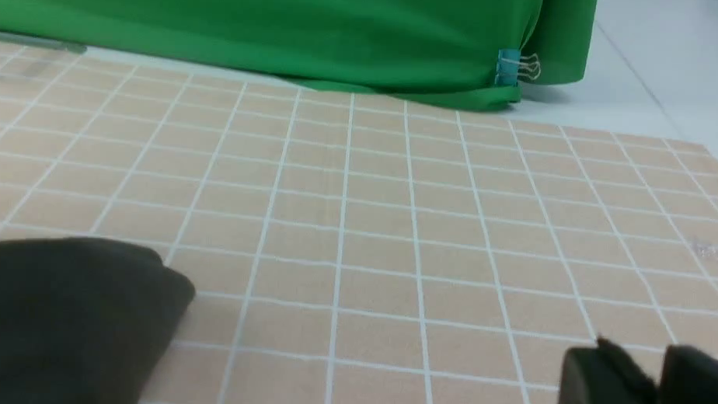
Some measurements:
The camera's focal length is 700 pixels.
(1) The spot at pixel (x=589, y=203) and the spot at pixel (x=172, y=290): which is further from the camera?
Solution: spot at pixel (x=589, y=203)
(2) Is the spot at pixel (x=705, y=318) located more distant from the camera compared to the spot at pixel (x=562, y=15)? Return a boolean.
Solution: False
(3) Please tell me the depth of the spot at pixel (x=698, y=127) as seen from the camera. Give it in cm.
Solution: 62.6
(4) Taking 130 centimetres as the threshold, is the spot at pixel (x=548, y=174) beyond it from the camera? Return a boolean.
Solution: False
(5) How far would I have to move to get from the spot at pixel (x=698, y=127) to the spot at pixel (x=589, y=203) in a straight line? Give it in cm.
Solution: 20.9
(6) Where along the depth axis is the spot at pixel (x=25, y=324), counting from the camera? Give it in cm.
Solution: 26.9
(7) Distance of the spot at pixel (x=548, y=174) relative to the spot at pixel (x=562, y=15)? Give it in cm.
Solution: 13.9
